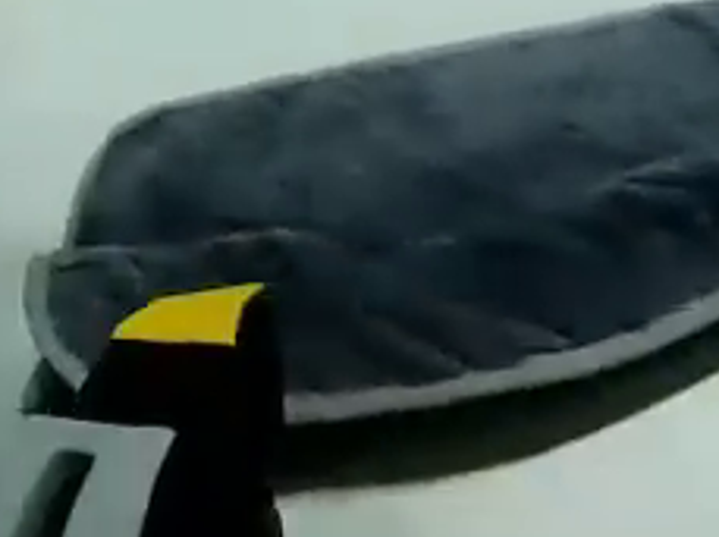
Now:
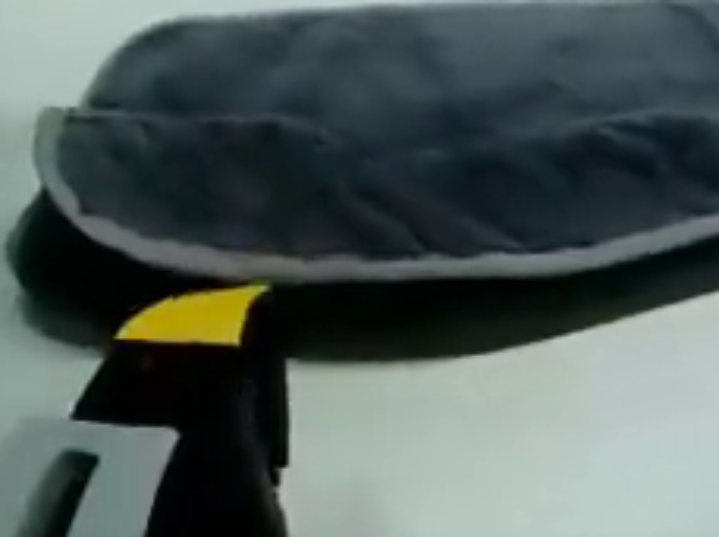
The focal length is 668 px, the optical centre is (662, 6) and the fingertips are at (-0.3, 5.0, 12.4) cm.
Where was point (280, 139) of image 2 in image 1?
[285, 255]
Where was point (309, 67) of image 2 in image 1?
[303, 149]
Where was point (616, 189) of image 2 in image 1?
[659, 256]
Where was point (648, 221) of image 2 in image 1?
[699, 287]
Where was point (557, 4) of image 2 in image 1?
[556, 30]
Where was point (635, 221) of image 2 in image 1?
[685, 290]
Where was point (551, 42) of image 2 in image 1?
[555, 79]
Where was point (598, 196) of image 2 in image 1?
[640, 267]
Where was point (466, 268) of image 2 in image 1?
[509, 380]
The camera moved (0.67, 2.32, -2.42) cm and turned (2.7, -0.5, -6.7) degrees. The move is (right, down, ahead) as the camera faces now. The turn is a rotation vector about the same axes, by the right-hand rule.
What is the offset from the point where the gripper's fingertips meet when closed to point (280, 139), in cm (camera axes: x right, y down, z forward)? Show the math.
Same point in image 1: (285, 255)
Lens distortion: too large to triangulate
Depth by eye ≈ 18.9 cm
Right of the camera ≈ -12.5 cm
Down from the camera ≈ 4.3 cm
From the fingertips = (right, down, depth) − fingertips = (-12.5, 4.3, 18.9) − (-0.3, 5.0, 12.4) = (-12.2, -0.7, 6.5) cm
If I closed now, would that point be between the fingertips? no
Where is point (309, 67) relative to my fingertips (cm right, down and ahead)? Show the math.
Same point in image 1: (303, 149)
Lens distortion: large, but it mostly cancels out here
With the camera's turn undone = (303, 149) rotated by (-2.7, 0.5, 6.7) degrees = (291, 138)
Disparity in y = 138 − 67 = 71 px
Pixels from centre = 138 − 6 = 132 px
Depth = (focal length × move down − pixels from centre × move ahead) ÷ disparity = (668 × 2.32 − 132 × (-2.42)) ÷ 71 = (1549.76 − (-319.44)) ÷ 71 = 1869.2 ÷ 71 = 26.3 cm
Right of the camera ≈ -15.5 cm
Down from the camera ≈ 2.7 cm
From the fingertips = (right, down, depth) − fingertips = (-15.5, 2.7, 26.3) − (-0.3, 5.0, 12.4) = (-15.2, -2.3, 13.9) cm
If I closed now, would that point be between the fingertips? no
